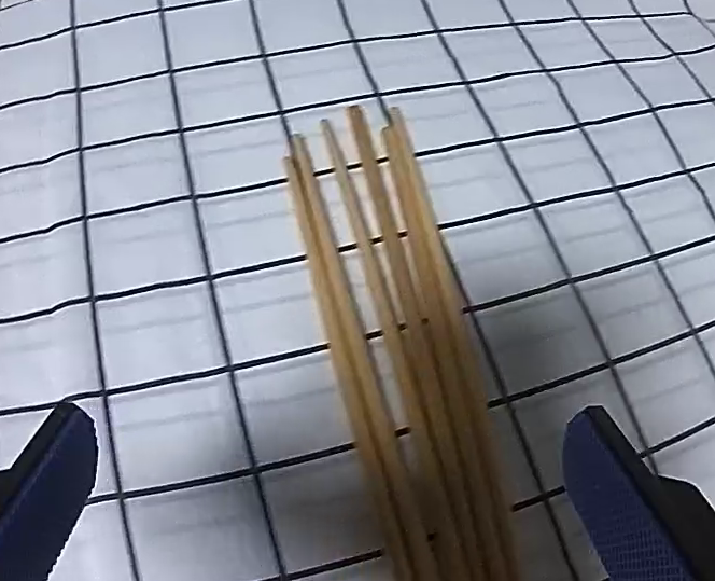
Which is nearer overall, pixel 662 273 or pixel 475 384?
pixel 475 384

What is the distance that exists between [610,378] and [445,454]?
76 mm

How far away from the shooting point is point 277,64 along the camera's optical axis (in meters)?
0.314

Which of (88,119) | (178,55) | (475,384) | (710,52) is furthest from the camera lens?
(710,52)

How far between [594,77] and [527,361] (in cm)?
17.4

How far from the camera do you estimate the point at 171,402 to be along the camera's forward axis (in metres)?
0.230

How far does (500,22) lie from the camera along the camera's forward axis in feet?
1.131

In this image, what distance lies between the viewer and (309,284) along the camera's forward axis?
25.8 cm

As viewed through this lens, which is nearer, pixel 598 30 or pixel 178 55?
pixel 178 55

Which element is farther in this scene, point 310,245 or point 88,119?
point 88,119

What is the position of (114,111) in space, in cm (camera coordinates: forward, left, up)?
(29.1, 11.5, 8.4)

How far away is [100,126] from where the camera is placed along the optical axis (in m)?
0.285

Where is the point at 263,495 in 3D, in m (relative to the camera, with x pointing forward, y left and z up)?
(0.217, 0.032, -0.070)

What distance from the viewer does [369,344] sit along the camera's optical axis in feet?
0.815

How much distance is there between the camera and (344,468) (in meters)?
0.225

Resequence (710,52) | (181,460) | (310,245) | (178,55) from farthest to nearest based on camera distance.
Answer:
(710,52) > (178,55) > (310,245) > (181,460)

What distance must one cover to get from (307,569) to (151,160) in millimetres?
184

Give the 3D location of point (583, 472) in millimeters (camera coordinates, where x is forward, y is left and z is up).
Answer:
(110, -40, -33)

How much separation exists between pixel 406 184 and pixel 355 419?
0.346ft

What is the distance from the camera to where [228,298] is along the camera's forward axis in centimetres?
25.2

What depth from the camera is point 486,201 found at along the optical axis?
0.285 metres

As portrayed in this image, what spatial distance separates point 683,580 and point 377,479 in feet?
0.516

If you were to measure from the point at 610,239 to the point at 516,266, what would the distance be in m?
0.050
